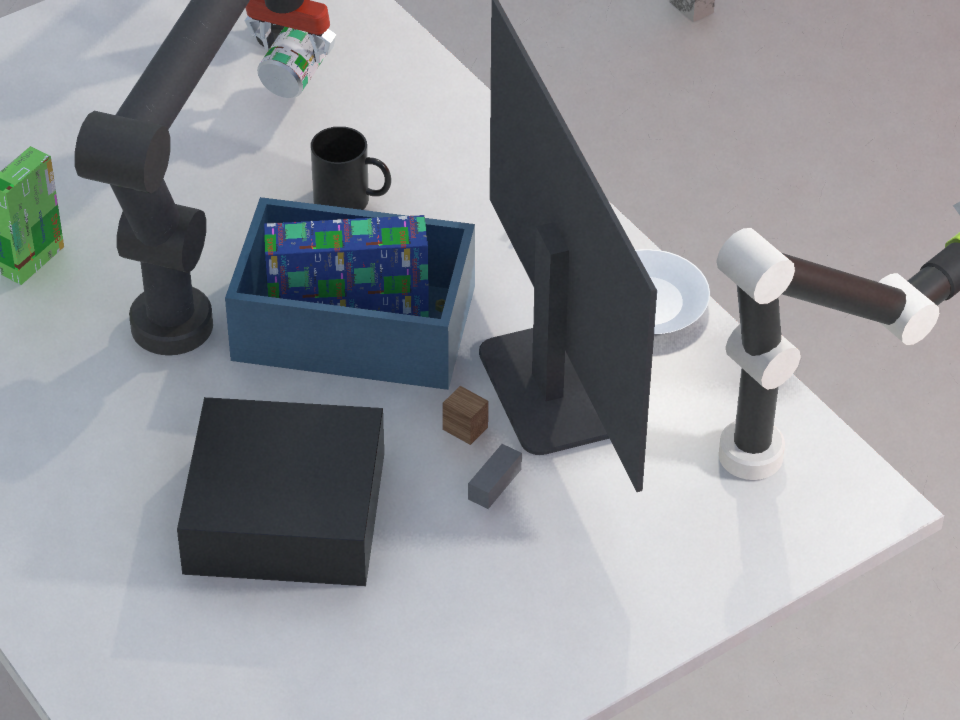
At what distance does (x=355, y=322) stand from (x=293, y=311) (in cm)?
8.4

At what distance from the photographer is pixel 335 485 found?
3.327 metres

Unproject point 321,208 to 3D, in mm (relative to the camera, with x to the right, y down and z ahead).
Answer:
(-217, -207, 3636)

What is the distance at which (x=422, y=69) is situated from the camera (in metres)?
4.028

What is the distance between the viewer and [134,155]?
326.2 cm

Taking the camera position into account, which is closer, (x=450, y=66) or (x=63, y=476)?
(x=63, y=476)

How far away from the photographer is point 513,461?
343.3 centimetres

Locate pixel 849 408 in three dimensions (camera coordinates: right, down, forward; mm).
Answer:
(651, 85, 4686)

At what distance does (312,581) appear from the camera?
10.924 ft

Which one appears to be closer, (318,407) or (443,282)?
(318,407)

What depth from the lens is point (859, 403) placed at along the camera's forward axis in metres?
4.694

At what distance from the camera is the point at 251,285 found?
142.21 inches

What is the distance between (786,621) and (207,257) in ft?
3.999

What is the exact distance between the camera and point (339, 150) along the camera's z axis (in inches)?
149.98

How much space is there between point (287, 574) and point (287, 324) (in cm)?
37.7

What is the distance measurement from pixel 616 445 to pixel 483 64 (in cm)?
211.1

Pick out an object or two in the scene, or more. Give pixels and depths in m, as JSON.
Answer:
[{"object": "block", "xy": [465, 415], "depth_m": 3.462}]

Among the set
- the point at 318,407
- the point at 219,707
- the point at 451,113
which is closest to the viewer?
the point at 219,707
